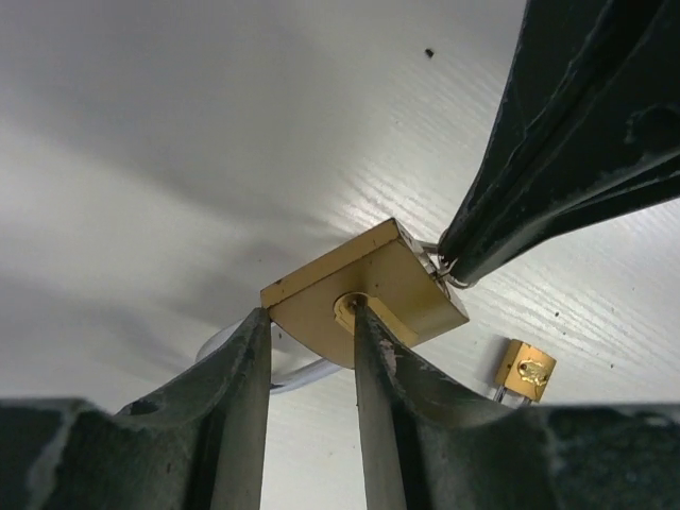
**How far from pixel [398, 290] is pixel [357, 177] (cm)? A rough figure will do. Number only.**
8

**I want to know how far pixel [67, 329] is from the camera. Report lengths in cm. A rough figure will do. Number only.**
17

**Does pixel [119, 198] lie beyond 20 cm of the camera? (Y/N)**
N

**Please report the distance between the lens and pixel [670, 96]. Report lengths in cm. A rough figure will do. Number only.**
7

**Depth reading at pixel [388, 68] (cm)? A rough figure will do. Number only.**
21

